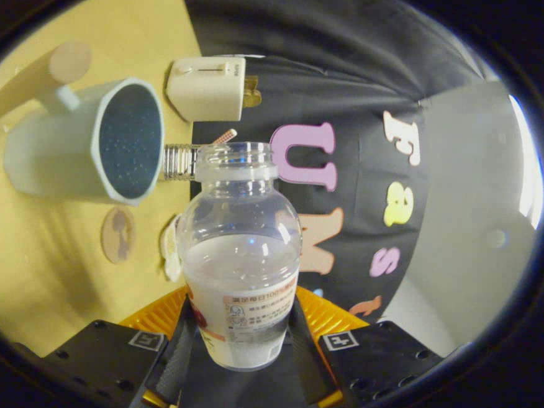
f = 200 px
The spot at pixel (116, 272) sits 178 mm from the camera.
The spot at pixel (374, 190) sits 907 mm from the camera.
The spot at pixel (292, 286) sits 100 mm from the camera.
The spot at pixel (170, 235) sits 357 mm from the camera.
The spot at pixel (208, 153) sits 89 mm from the camera.
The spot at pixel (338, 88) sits 790 mm from the camera.
